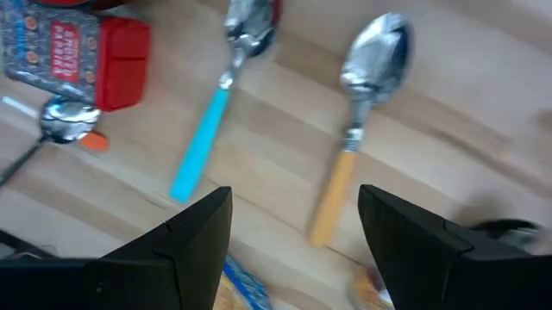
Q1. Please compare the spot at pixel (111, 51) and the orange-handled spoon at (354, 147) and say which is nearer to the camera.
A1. The spot at pixel (111, 51)

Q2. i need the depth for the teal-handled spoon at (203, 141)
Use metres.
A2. Roughly 0.232 m

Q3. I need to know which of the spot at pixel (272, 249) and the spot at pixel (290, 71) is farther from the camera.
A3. The spot at pixel (272, 249)

